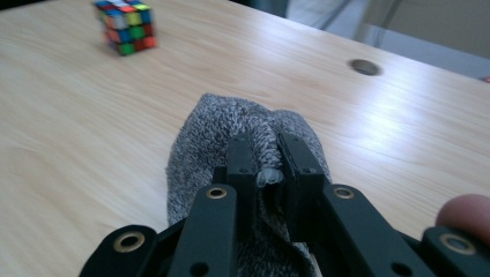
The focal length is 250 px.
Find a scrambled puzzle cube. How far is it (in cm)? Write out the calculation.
Position in the image: (123, 14)
Edge pixels: (104, 29), (151, 20)
Size in the image = sqrt((151 - 104)**2 + (29 - 20)**2) = 48 px
Real size ~ 6.4 cm
Distance = focal length * real size / size in the image = 250 * 6.4 / 48 = 33.3 cm
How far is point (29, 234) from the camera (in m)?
0.178
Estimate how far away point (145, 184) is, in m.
0.214
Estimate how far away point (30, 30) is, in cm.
38.5
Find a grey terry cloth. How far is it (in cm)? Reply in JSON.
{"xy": [267, 255], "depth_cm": 10.0}
